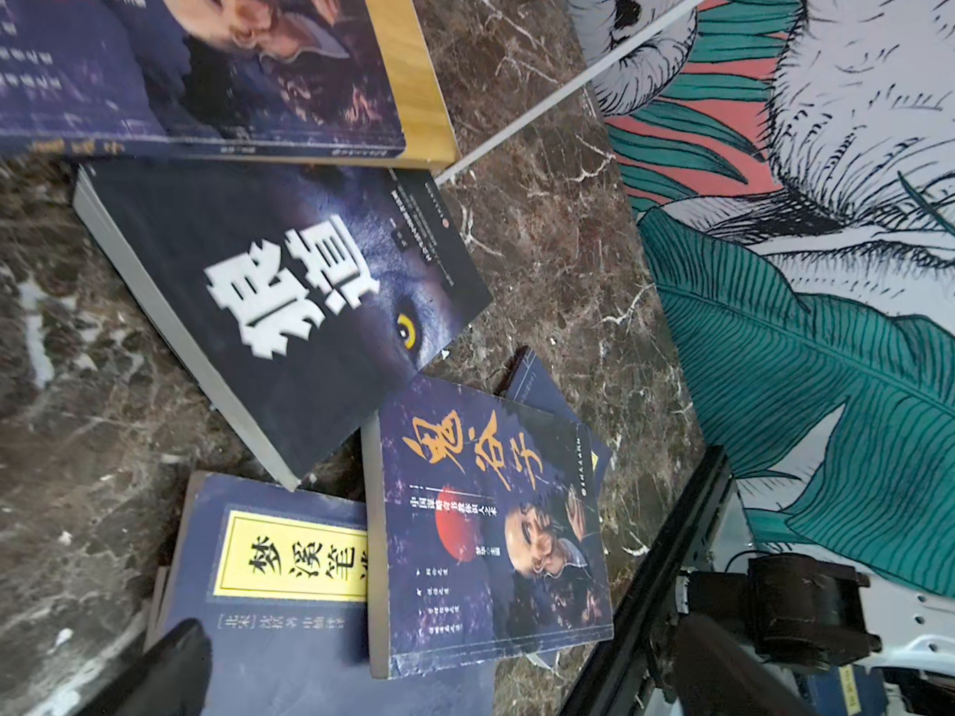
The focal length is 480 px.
Decreasing the gripper's distance from the dark-covered book at (303, 276) requires a lateral move to the left.
In the image, the sideways direction away from the black-backed book at (165, 57) for the gripper is right.
The vertical direction in the picture that takes the dark-covered book at (303, 276) to the black-backed book at (165, 57) is up.
